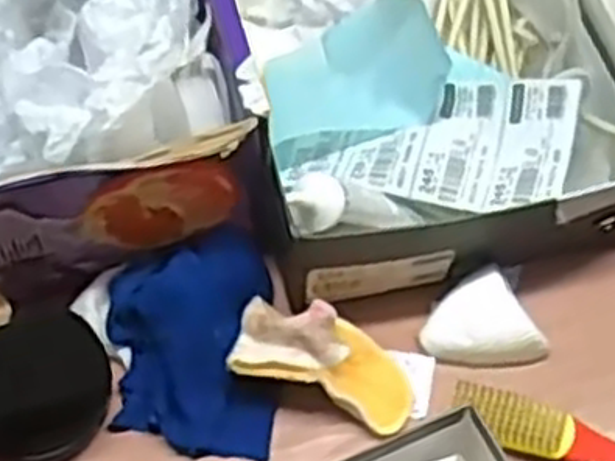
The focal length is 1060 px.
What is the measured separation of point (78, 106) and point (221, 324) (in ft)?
0.55

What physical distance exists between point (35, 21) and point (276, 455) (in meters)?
0.33

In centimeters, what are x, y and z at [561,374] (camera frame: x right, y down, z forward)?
(17.3, 9.9, 72.5)

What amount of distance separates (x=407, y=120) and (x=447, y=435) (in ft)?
0.84

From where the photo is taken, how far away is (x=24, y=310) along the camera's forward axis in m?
0.70

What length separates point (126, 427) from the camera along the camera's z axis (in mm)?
689

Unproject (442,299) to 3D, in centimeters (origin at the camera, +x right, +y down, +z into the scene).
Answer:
(9.2, 4.8, 72.7)

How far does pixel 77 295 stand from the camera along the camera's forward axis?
718 millimetres

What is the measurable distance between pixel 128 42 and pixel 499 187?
26.9 cm

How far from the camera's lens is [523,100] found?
29.59 inches

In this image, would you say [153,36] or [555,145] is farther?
[555,145]

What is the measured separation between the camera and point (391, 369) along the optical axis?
0.70 meters

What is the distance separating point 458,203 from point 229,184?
6.47 inches

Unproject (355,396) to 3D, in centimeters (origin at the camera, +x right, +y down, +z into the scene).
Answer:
(3.1, 10.9, 69.1)

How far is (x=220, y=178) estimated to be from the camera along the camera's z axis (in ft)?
2.24

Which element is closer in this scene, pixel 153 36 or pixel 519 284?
pixel 153 36

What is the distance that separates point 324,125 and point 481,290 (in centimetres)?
18.9

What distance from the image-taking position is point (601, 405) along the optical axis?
710 mm

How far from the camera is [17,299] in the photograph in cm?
70.9

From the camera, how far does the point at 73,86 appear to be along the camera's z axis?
63.9 cm
